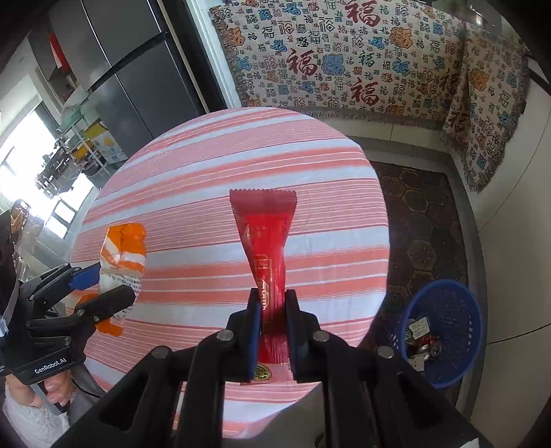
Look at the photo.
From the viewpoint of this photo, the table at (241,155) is 36.4 cm away.
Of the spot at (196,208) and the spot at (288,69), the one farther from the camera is the spot at (288,69).
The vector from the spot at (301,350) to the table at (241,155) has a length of 35.7 cm.
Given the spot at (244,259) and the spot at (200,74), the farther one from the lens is the spot at (200,74).
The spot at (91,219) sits 40.4 cm from the camera.
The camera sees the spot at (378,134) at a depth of 84.0 cm.
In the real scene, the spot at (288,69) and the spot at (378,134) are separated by 51.8 cm, point to point.
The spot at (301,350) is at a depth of 6.9 cm.
